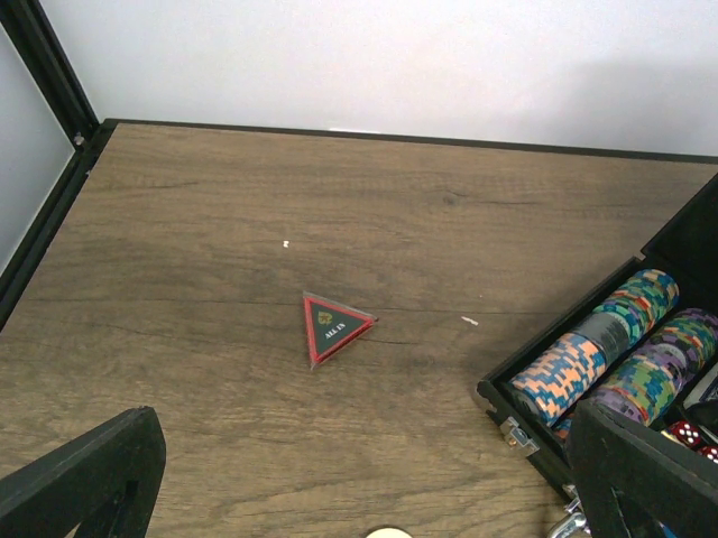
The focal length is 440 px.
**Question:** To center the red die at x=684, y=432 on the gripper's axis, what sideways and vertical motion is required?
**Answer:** 23.2cm right, then 16.6cm down

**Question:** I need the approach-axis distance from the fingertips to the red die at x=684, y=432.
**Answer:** ~16.6cm

